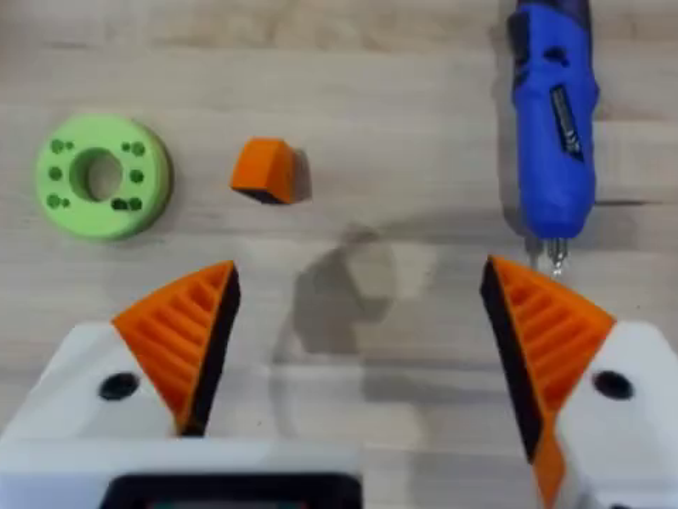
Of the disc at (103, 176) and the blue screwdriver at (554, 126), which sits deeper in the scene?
The disc is deeper.

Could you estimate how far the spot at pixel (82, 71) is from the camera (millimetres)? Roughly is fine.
It's 381 millimetres away.

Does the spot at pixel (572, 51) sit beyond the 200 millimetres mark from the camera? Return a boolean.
True

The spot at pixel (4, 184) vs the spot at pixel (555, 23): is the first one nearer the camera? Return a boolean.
False

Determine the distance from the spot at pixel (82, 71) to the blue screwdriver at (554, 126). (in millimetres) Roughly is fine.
Estimated: 332 millimetres.

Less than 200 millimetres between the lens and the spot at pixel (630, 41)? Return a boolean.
False

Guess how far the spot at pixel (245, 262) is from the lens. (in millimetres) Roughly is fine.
Approximately 371 millimetres.

